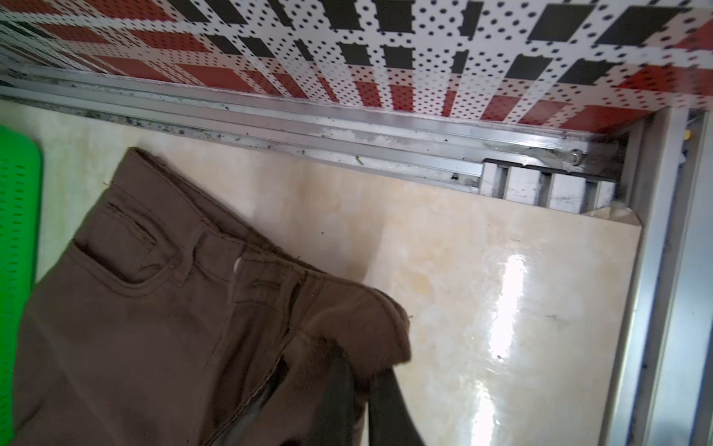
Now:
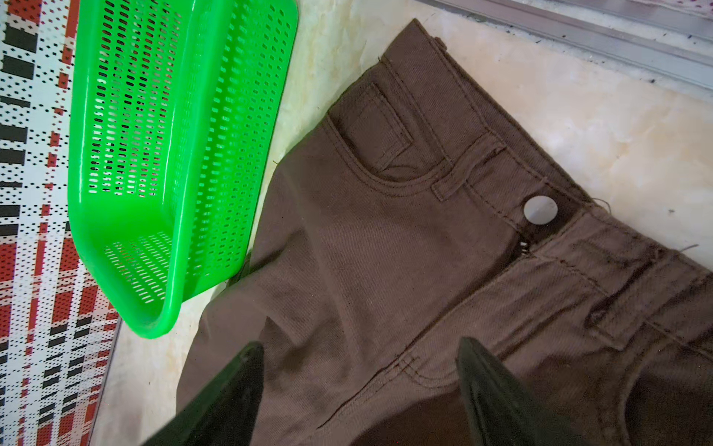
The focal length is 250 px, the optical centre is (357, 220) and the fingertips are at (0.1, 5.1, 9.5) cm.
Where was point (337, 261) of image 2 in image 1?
[98, 384]
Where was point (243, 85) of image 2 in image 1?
out of view
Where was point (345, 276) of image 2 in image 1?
[114, 397]
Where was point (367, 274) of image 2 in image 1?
[133, 385]
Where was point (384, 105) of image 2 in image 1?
[123, 218]
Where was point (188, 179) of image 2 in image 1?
out of view
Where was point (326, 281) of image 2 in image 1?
[98, 414]
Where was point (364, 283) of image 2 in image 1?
[134, 398]
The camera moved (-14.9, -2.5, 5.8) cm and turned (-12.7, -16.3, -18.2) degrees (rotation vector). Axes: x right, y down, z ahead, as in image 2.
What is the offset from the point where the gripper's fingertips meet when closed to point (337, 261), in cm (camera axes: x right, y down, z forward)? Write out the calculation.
Same point in image 1: (98, 384)
Lens distortion: small
Corrected for the turn = (98, 384) rotated by (12.7, 16.3, 18.2) degrees = (206, 237)
Shift in x = 206 − 337 = -131 px
Pixels from centre = 206 − 357 = -151 px
Depth = (focal length × move right − pixels from centre × move ahead) / shift = (250 × (-14.9) − (-151) × 5.8) / (-131) = (-3725 − (-875.8)) / (-131) = -2849.2 / (-131) = 21.7 cm
Right of the camera ≈ -1.8 cm
Down from the camera ≈ 3.3 cm
From the fingertips = (right, down, depth) − fingertips = (-1.8, 3.3, 21.7) − (0.1, 5.1, 9.5) = (-1.9, -1.8, 12.2) cm
Is that point where the fingertips would close? no
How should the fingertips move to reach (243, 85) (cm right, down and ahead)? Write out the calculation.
Same point in image 1: out of view, so can't triangulate
Estimated depth ≈ 21.7 cm
Right of the camera ≈ -10.0 cm
Down from the camera ≈ -10.9 cm
From the fingertips = (right, down, depth) − fingertips = (-10.0, -10.9, 21.7) − (0.1, 5.1, 9.5) = (-10.1, -16.0, 12.2) cm
Is that point where the fingertips would close? no
